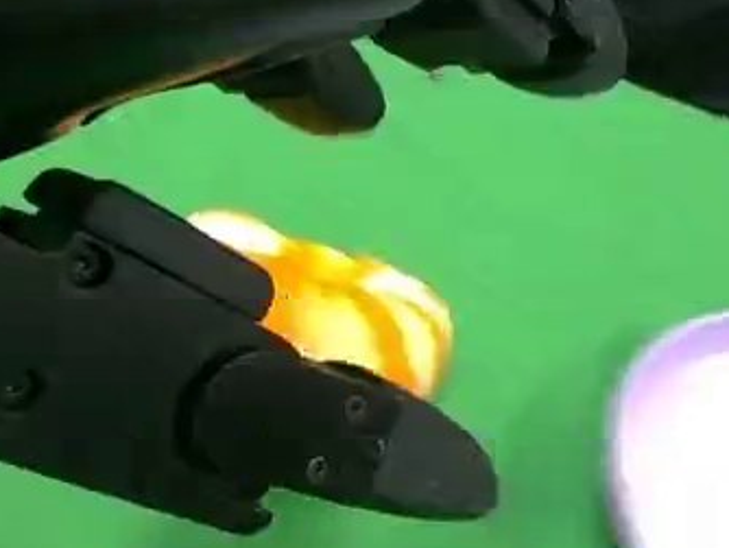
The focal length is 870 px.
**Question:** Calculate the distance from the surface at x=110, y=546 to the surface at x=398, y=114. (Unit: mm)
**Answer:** 266 mm

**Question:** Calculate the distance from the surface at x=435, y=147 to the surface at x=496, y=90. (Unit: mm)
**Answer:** 78 mm

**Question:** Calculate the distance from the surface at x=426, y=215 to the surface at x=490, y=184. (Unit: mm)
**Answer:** 45 mm

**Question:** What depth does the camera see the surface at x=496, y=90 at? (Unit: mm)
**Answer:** 481 mm

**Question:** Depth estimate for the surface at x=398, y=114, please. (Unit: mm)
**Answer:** 445 mm

